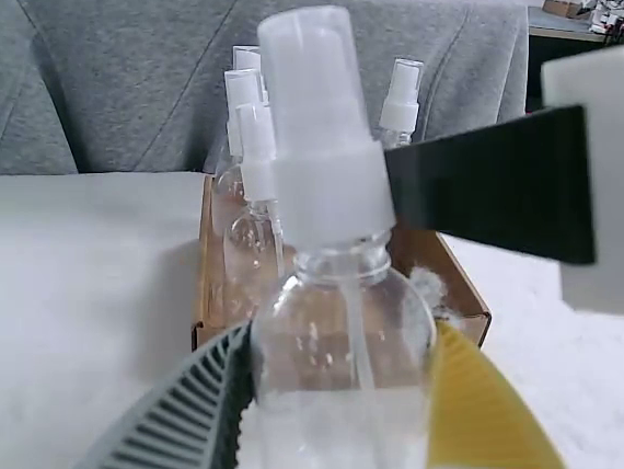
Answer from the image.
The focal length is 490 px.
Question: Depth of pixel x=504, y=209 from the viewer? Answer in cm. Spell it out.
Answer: eight centimetres

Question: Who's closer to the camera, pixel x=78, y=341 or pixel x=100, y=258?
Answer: pixel x=78, y=341

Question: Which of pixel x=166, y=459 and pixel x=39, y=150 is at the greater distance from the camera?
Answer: pixel x=39, y=150

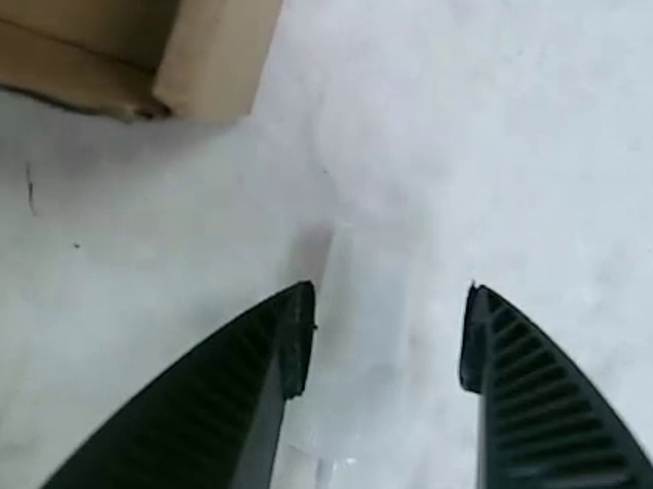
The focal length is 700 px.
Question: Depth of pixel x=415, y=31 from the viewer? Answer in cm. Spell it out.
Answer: thirteen centimetres

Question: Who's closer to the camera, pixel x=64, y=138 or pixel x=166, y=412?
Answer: pixel x=166, y=412

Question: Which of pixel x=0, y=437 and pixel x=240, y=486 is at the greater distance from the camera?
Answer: pixel x=0, y=437

